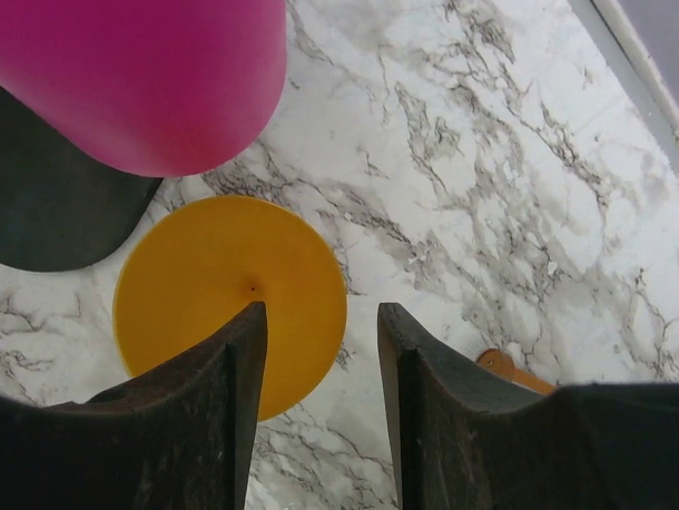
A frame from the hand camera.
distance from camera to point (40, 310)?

11.9 inches

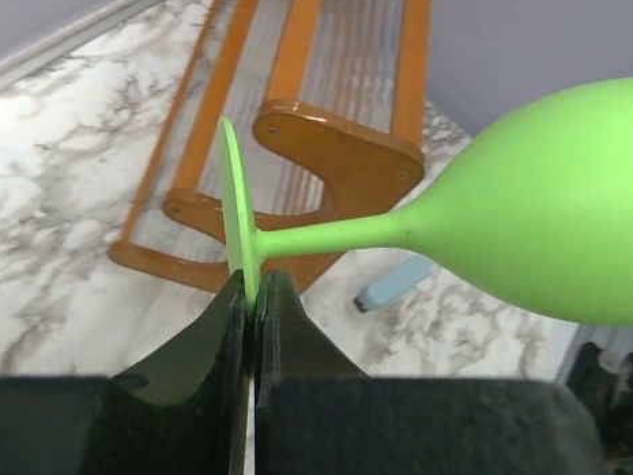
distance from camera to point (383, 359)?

23.6 inches

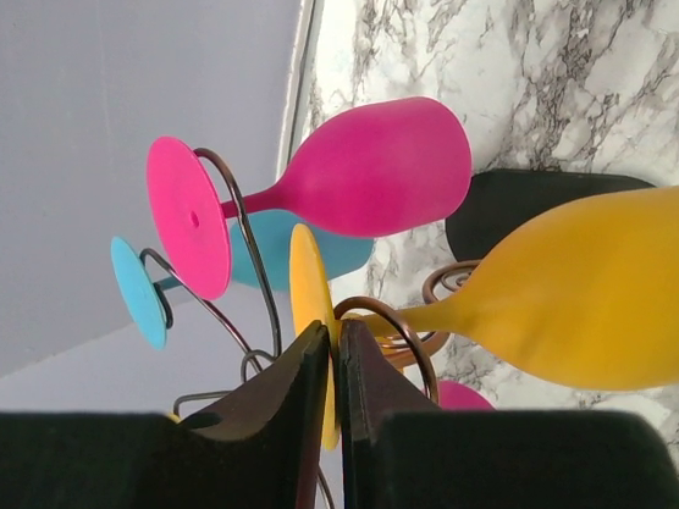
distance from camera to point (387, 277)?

24.5 inches

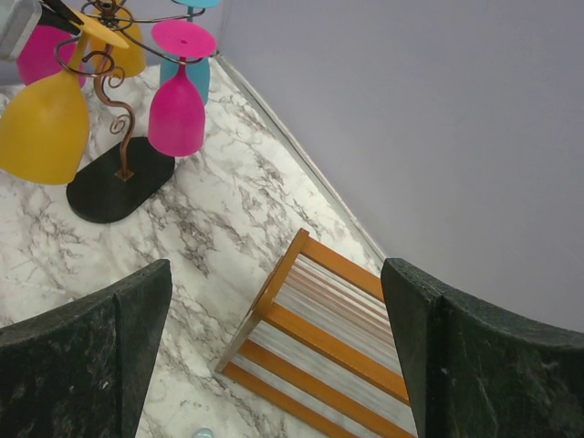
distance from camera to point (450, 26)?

20.7 inches

